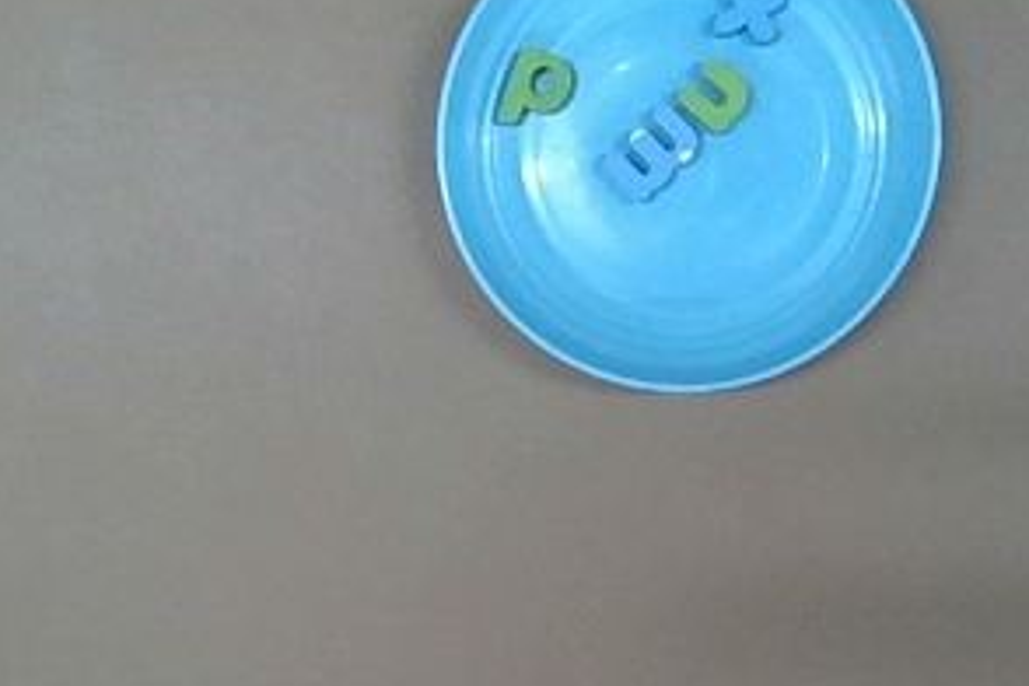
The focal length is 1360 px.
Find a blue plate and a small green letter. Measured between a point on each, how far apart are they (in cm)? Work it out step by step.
Blue plate: pixel (687, 138), depth ≈ 56.0 cm
Small green letter: pixel (540, 82), depth ≈ 55.9 cm
Offset across the image ≈ 6.5 cm
Depth offset = 56.0 − 55.9 = 0.1 cm
Total distance = √(offset across the image² + depth offset²) = √(6.5² + 0.1²) = 6.5 cm
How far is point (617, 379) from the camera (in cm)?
55.7
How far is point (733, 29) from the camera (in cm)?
55.1
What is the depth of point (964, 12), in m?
0.552
